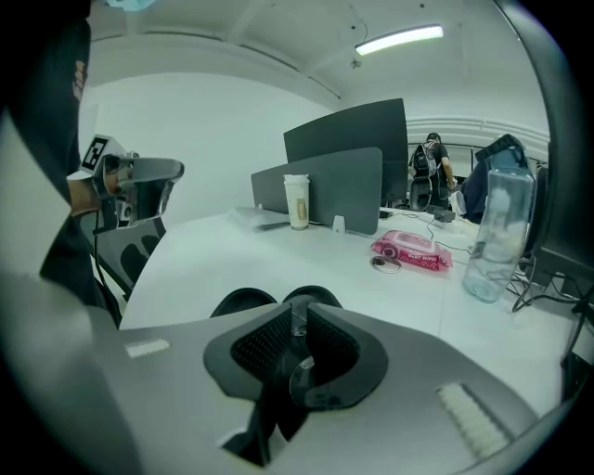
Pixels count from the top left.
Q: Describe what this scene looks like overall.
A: This is a fisheye view of a bright indoor workspace with a white table, dark divider panels and white walls. Several everyday items sit on the table, and parts of a gripper fill the foreground. Someone is in the background, and part of another person or their dark clothing shows at the left edge.
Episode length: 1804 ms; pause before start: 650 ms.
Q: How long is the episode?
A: The episode is 1804 ms long.
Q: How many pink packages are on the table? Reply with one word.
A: One
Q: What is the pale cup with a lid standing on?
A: The pale cup is standing on the white table.
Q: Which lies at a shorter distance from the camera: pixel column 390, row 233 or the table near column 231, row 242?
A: Pixel column 390, row 233.
